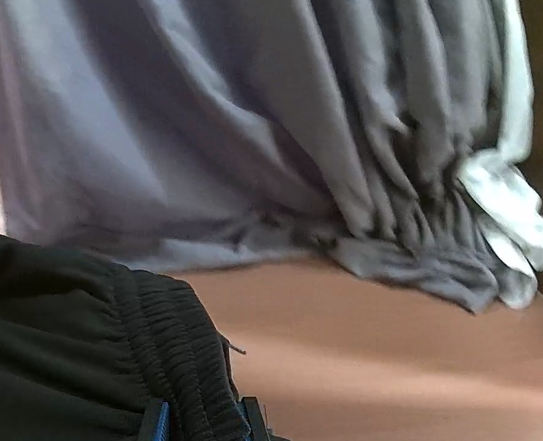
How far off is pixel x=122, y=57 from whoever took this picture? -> 16.8 inches
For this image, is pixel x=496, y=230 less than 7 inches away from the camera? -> No
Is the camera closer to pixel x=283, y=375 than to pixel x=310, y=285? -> Yes
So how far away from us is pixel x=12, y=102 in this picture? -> 15.5 inches
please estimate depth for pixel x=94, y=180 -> 17.2 inches
